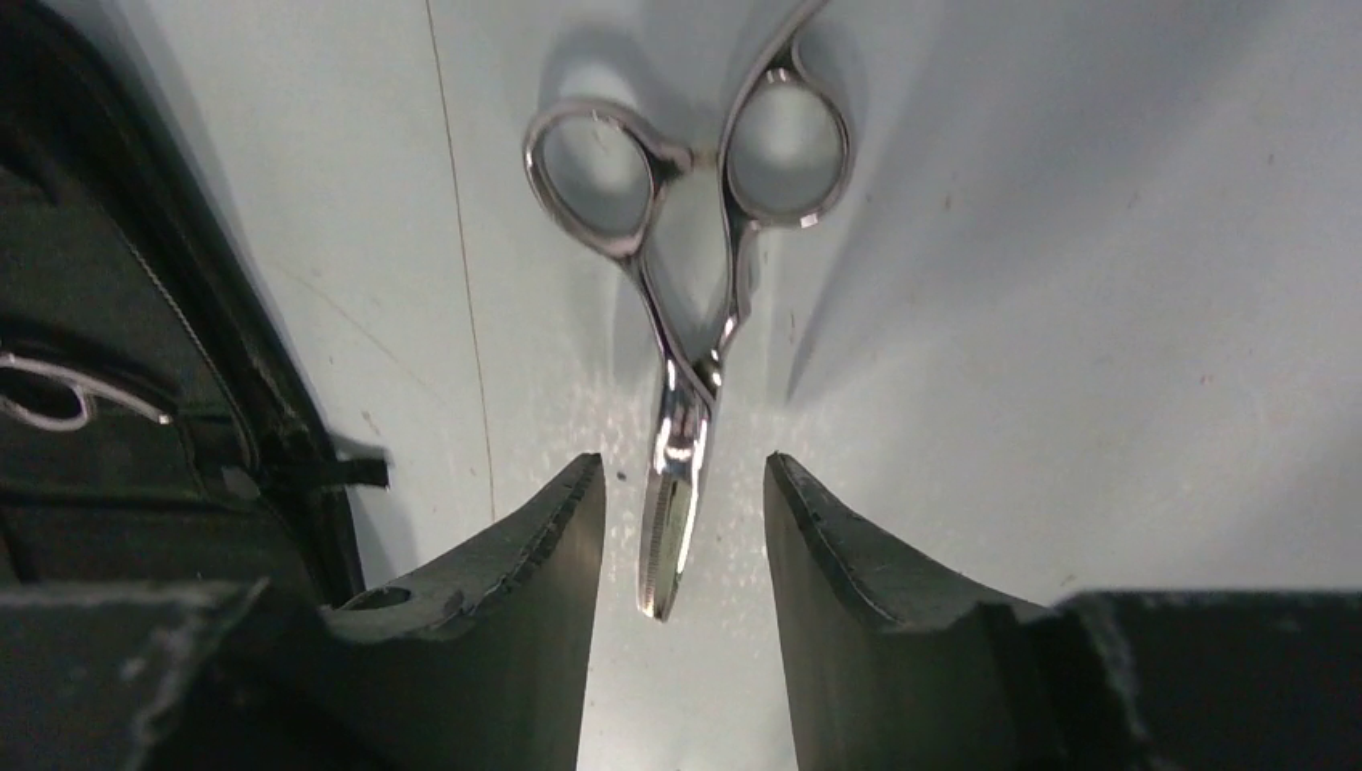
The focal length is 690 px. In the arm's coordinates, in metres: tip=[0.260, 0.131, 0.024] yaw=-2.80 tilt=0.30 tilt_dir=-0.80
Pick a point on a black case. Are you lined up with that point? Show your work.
Black case: at (201, 497)
Where the gripper would land: (691, 431)
Gap right in the image ≈ -0.127 m
Gap up in the image ≈ -0.026 m
Image right, in the arm's axes = (cos(yaw), sin(yaw)) = (cos(-2.80), sin(-2.80)) = (-0.942, -0.335)
Image up, in the arm's axes = (-sin(yaw), cos(yaw)) = (0.335, -0.942)
Move = gap right × image right + gap up × image up = -0.127 × (-0.942, -0.335) + (-0.026) × (0.335, -0.942) = (0.111, 0.067) m
Target = tip + move = (0.260, 0.131) + (0.111, 0.067) = (0.371, 0.198) m
Length of the move = √(0.111² + 0.067²) = 0.130 m
Lined up (within 0.02 m)? 0.130 ≥ 0.02, so no
